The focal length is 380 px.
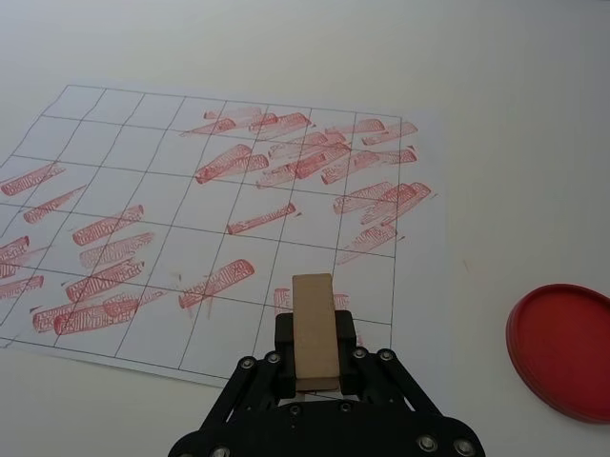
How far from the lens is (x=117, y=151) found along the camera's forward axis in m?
0.257

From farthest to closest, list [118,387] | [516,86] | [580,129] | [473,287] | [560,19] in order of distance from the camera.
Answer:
[560,19] > [516,86] > [580,129] > [473,287] > [118,387]

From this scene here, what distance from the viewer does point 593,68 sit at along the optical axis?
11.74 inches

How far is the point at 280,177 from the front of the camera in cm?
24.5

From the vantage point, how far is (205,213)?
230 mm

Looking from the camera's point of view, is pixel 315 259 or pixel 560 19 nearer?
pixel 315 259

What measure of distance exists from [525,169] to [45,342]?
0.301 metres

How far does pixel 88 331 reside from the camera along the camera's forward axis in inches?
7.52

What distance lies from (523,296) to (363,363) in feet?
0.372

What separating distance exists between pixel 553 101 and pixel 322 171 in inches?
7.43

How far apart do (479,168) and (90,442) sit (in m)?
0.266

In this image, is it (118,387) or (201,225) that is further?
(201,225)

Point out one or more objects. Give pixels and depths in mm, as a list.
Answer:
- stamp [313,328]: 159 mm

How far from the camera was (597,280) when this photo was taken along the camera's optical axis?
20.6cm

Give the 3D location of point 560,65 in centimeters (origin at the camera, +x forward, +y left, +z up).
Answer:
(30.1, -20.8, 13.2)

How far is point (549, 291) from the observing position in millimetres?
197

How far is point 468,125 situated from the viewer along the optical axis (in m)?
0.269

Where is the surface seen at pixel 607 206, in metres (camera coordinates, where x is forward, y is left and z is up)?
(0.233, -0.191, 0.014)
